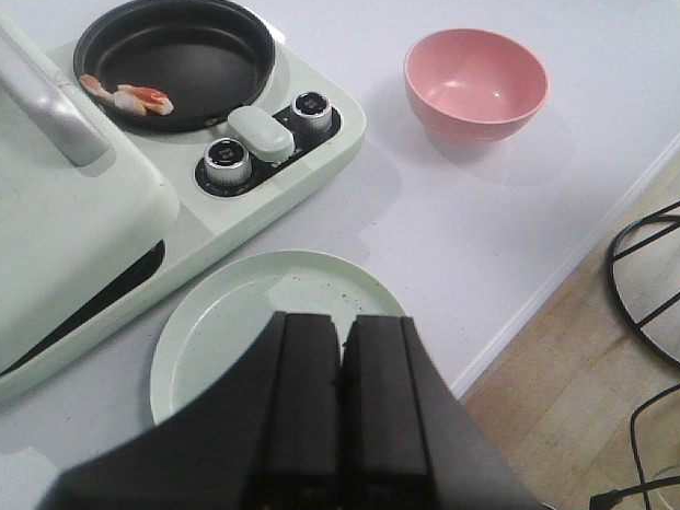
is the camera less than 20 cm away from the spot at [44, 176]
no
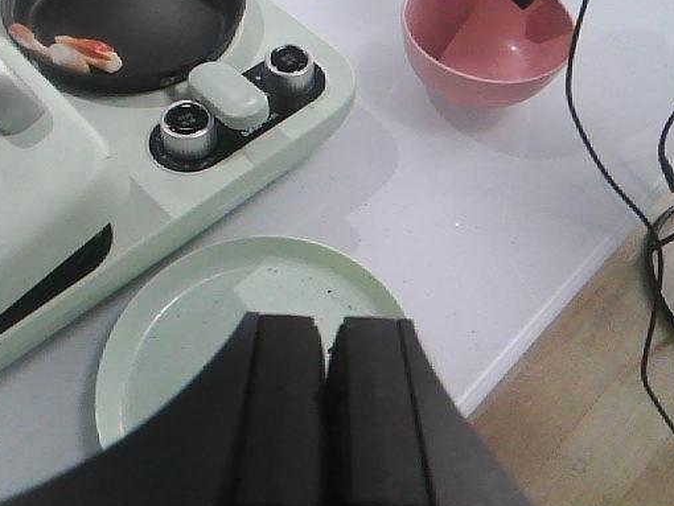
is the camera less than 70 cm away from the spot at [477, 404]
yes
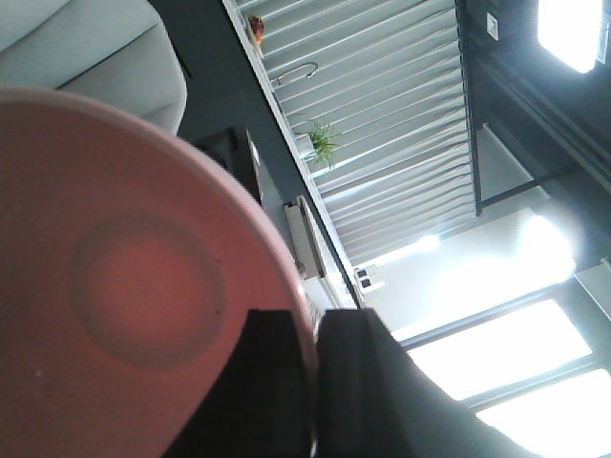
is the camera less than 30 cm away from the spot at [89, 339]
yes
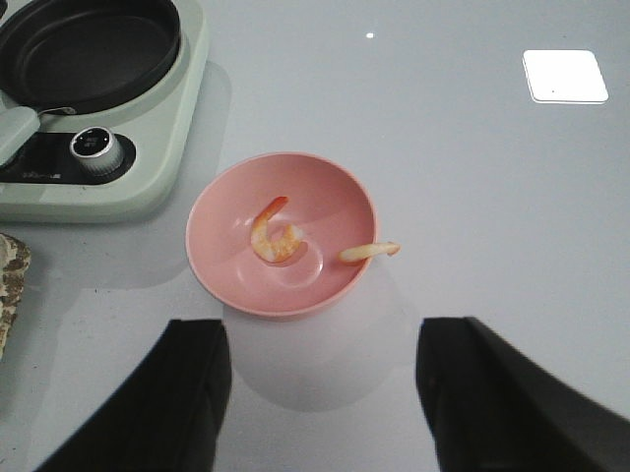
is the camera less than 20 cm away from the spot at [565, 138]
no
